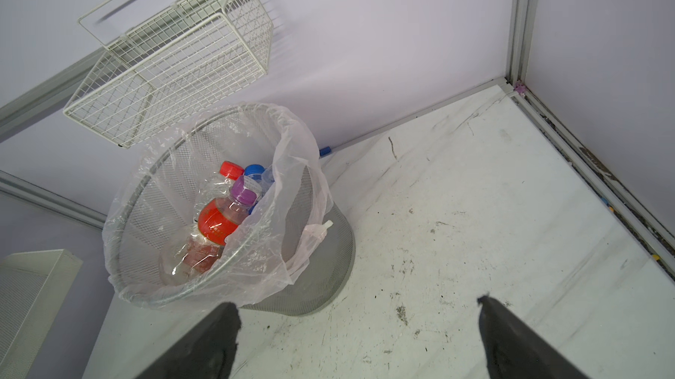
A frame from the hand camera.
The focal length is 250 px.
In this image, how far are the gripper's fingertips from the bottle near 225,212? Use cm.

24.5 centimeters.

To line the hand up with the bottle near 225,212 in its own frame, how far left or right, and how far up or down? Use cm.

14.6 centimeters left, 8.5 centimeters down.

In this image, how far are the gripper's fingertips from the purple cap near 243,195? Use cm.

23.7 centimeters.

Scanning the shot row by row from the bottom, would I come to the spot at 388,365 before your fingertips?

Yes.

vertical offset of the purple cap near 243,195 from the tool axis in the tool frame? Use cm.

7.0 centimeters down.

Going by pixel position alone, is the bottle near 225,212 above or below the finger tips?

Above.

